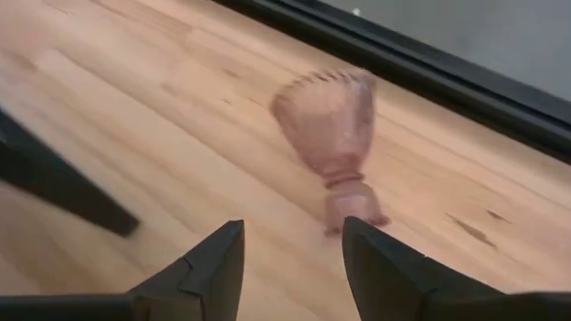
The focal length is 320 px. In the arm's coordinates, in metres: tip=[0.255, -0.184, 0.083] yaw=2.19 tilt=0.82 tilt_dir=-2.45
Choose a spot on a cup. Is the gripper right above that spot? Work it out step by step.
Cup: at (333, 136)
Going straight down, the gripper lands at: (295, 276)
Error right in the picture ≈ 0.025 m
Error up in the picture ≈ 0.075 m
Picture right, in the arm's axes = (cos(yaw), sin(yaw)) = (cos(2.19), sin(2.19)) = (-0.580, 0.814)
Picture up, in the arm's axes = (-sin(yaw), cos(yaw)) = (-0.814, -0.580)
Move = error right × picture right + error up × picture up = 0.025 × (-0.580, 0.814) + 0.075 × (-0.814, -0.580) = (-0.076, -0.023) m
Target = tip + move = (0.255, -0.184) + (-0.076, -0.023) = (0.179, -0.207) m
Length of the move = √((-0.076)² + (-0.023)²) = 0.079 m
Lined up (within 0.02 m)? 0.079 ≥ 0.02, so no
